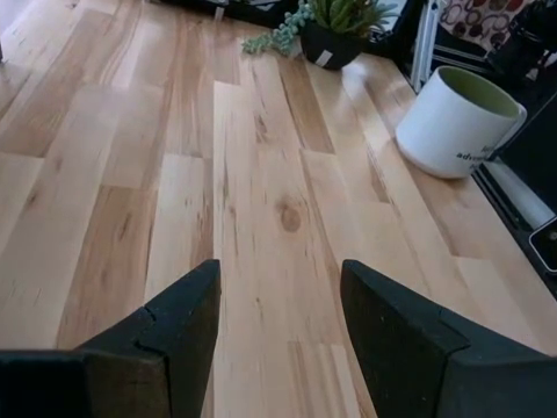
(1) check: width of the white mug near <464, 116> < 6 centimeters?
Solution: no
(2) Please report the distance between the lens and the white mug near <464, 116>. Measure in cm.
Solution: About 37.0 centimeters.
